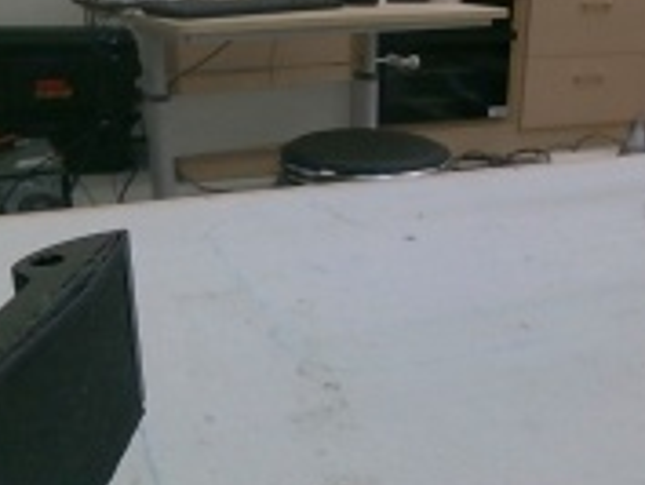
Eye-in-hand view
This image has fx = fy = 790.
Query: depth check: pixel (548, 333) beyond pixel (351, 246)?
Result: no
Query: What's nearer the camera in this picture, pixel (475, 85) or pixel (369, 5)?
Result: pixel (369, 5)
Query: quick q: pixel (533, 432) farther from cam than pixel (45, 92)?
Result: no
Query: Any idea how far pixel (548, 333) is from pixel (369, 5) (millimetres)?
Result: 1493
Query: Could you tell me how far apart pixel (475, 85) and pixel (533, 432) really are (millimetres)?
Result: 2096
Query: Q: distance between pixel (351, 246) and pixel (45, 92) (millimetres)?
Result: 2000
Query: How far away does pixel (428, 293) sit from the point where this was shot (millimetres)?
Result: 355
